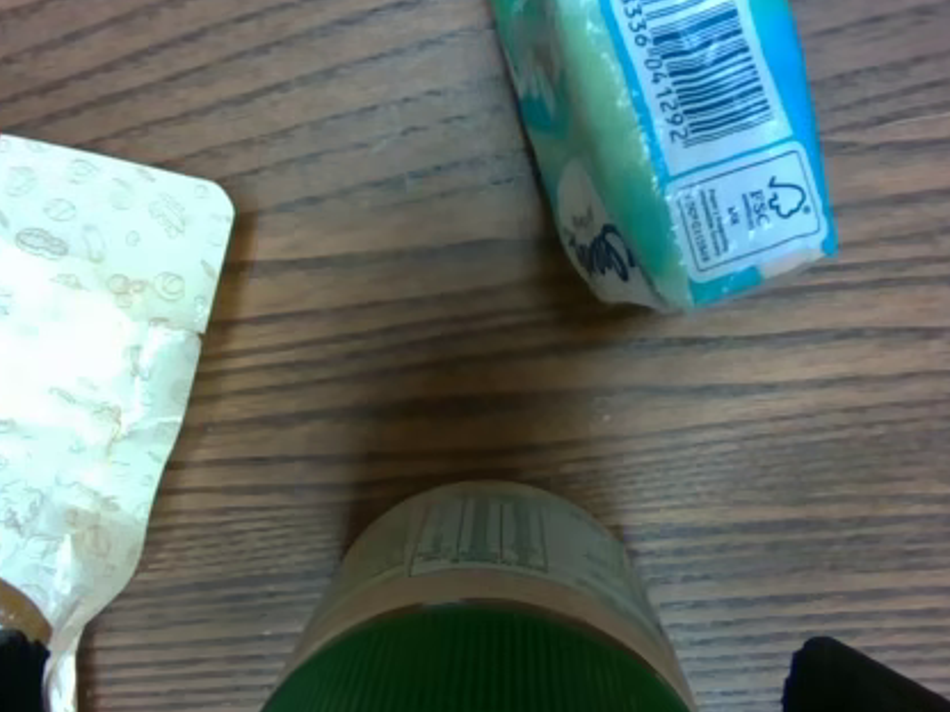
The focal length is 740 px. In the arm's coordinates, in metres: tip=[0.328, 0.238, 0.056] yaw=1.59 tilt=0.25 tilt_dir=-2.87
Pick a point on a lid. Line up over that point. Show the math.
Lid: pixel (473, 708)
Spot straight below the gripper: (433, 670)
Gap right in the picture ≈ 0.005 m
Gap up in the picture ≈ 0.007 m (measured parallel to the ground, though from here the point appears below the landing spot)
Picture right, in the arm's axes = (cos(yaw), sin(yaw)) = (cos(1.59), sin(1.59)) = (-0.019, 1.000)
Picture up, in the arm's axes = (-sin(yaw), cos(yaw)) = (-1.000, -0.019)
Move = gap right × picture right + gap up × picture up = 0.005 × (-0.019, 1.000) + 0.007 × (-1.000, -0.019) = (-0.007, 0.005) m
New position = tip + move = (0.328, 0.238) + (-0.007, 0.005) = (0.321, 0.243) m
Distance to move = √((-0.007)² + 0.005²) = 0.009 m
Already lined up (within 0.02 m)? 0.009 < 0.02, so yes
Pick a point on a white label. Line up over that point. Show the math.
White label: pixel (747, 206)
Spot straight below the gripper: (433, 670)
Gap right in the picture ≈ 0.037 m
Gap up in the picture ≈ 0.059 m
Picture right, in the arm's axes = (cos(yaw), sin(yaw)) = (cos(1.59), sin(1.59)) = (-0.019, 1.000)
Picture up, in the arm's axes = (-sin(yaw), cos(yaw)) = (-1.000, -0.019)
Move = gap right × picture right + gap up × picture up = 0.037 × (-0.019, 1.000) + 0.059 × (-1.000, -0.019) = (-0.060, 0.036) m
New position = tip + move = (0.328, 0.238) + (-0.060, 0.036) = (0.268, 0.274) m
Distance to move = √((-0.060)² + 0.036²) = 0.070 m
Already lined up (within 0.02 m)? 0.070 ≥ 0.02, so no
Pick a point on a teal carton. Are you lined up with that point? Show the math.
Teal carton: pixel (656, 74)
Spot straight below the gripper: (433, 670)
Gap right in the picture ≈ 0.026 m
Gap up in the picture ≈ 0.075 m
Picture right, in the arm's axes = (cos(yaw), sin(yaw)) = (cos(1.59), sin(1.59)) = (-0.019, 1.000)
Picture up, in the arm's axes = (-sin(yaw), cos(yaw)) = (-1.000, -0.019)
Move = gap right × picture right + gap up × picture up = 0.026 × (-0.019, 1.000) + 0.075 × (-1.000, -0.019) = (-0.075, 0.025) m
New position = tip + move = (0.328, 0.238) + (-0.075, 0.025) = (0.253, 0.263) m
Distance to move = √((-0.075)² + 0.025²) = 0.079 m
Lined up (within 0.02 m)? 0.079 ≥ 0.02, so no
